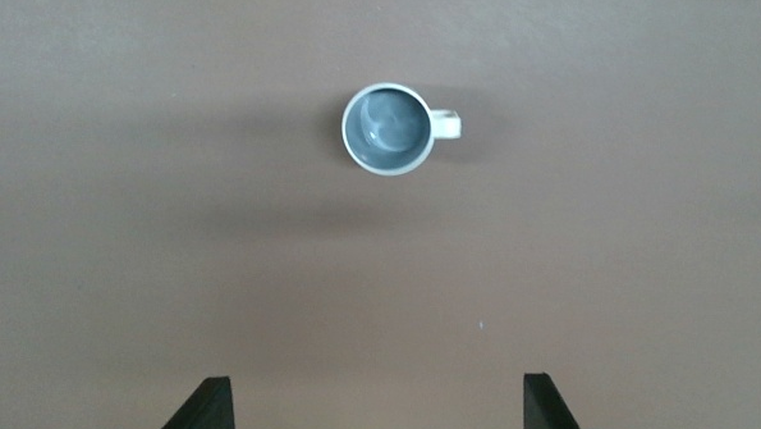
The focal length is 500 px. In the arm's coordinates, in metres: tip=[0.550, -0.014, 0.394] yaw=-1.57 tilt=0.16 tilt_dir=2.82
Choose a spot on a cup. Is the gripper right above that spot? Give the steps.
Cup: pixel (388, 129)
Spot straight below the gripper: (417, 160)
Gap right in the image ≈ -0.031 m
Gap up in the image ≈ 0.034 m
Image right, in the arm's axes = (cos(yaw), sin(yaw)) = (cos(-1.57), sin(-1.57)) = (0.001, -1.000)
Image up, in the arm's axes = (-sin(yaw), cos(yaw)) = (1.000, 0.001)
Move = gap right × image right + gap up × image up = -0.031 × (0.001, -1.000) + 0.034 × (1.000, 0.001) = (0.034, 0.031) m
Target = tip + move = (0.550, -0.014) + (0.034, 0.031) = (0.584, 0.017) m
Length of the move = √(0.034² + 0.031²) = 0.046 m
Lined up (within 0.02 m)? 0.046 ≥ 0.02, so no
